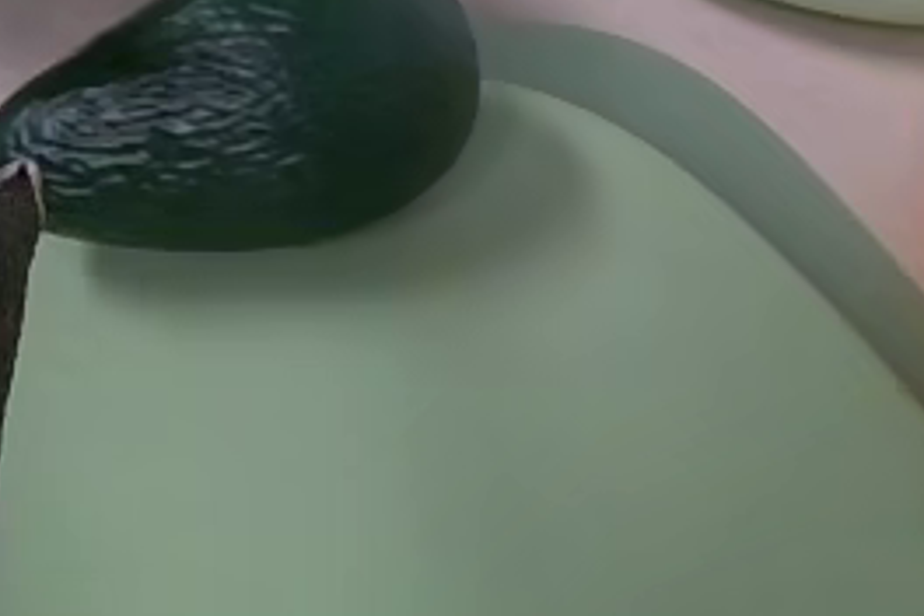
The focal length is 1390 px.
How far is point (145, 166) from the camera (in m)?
0.232
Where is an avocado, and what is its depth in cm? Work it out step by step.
Location: (288, 99)
Opposite edges: (57, 230), (455, 2)
Size in pixels = √((455 - 57)² + (230 - 2)²) = 459 px
Physical size ≈ 8.2 cm
Depth = focal length × physical size / size in pixels = 1390 × 8.2 / 459 = 24.8 cm
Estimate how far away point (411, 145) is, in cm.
24.4
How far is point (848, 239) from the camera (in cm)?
25.0
